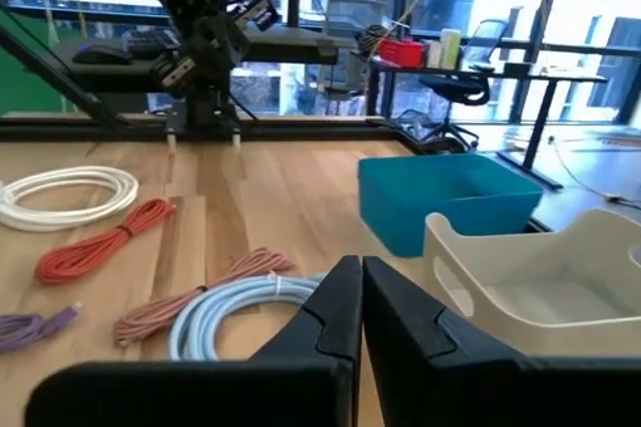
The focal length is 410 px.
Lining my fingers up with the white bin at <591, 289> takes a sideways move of 237 millimeters right.
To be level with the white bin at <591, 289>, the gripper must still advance 230 millimeters.
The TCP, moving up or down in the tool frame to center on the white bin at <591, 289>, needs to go 154 millimeters down.
